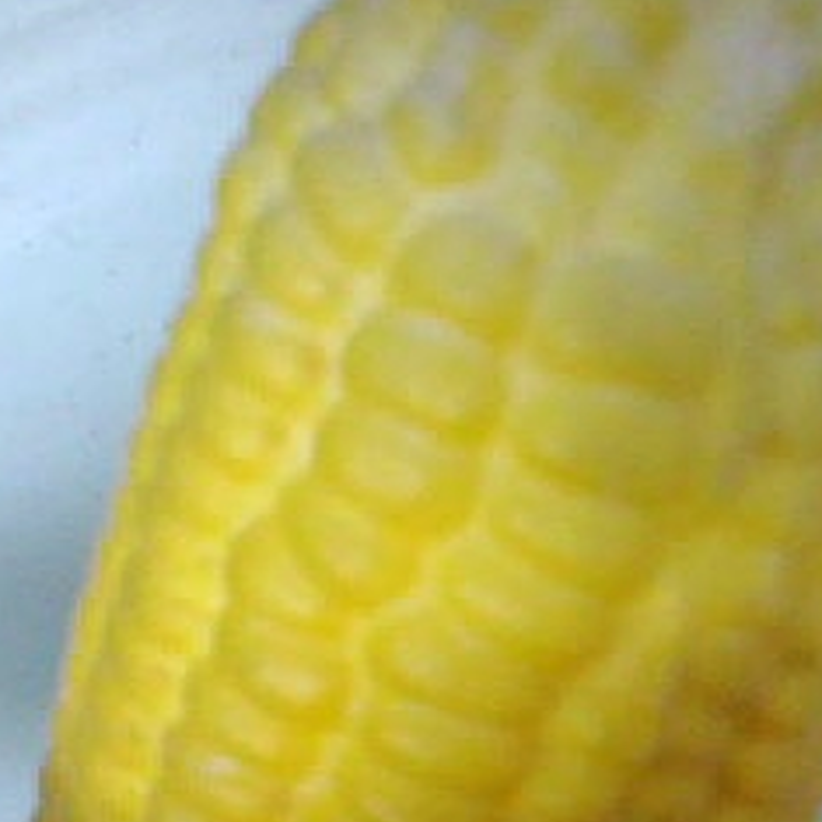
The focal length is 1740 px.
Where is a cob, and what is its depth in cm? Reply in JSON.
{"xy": [466, 659], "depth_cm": 8.2}
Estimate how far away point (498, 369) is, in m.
0.08
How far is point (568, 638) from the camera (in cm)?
8.2
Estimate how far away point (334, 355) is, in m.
0.08
